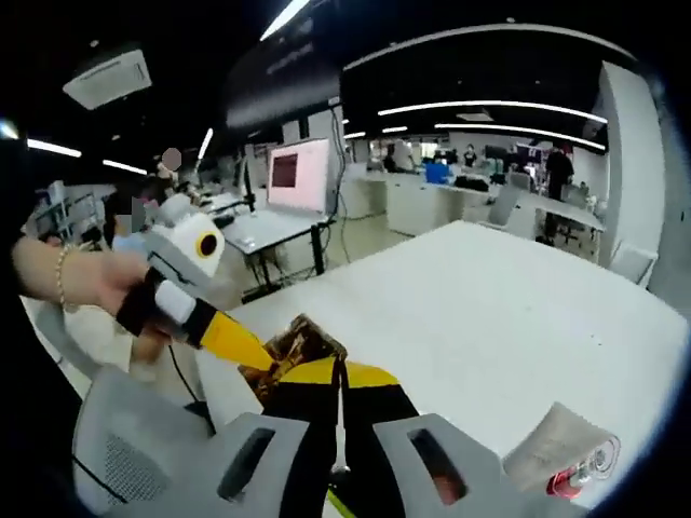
Please tell me the depth of point (x=334, y=96) as seen from the camera.
a. 15.8 inches
b. 71.8 inches
c. 33.7 inches
a.
Now determine: point (x=433, y=154) or point (x=510, y=317), which is farther from the camera?
a. point (x=510, y=317)
b. point (x=433, y=154)
b.
Is it point (x=505, y=142) or point (x=224, y=233) that's closer to the camera?
a. point (x=505, y=142)
b. point (x=224, y=233)
b.
Identify whichever of point (x=380, y=337) and point (x=487, y=190) lies farther from the camera.
a. point (x=380, y=337)
b. point (x=487, y=190)
b.
For the log: distance between point (x=224, y=233) and point (x=510, y=317)?
a. 17.8 inches
b. 10.1 inches
c. 31.5 inches
d. 5.7 inches
c.
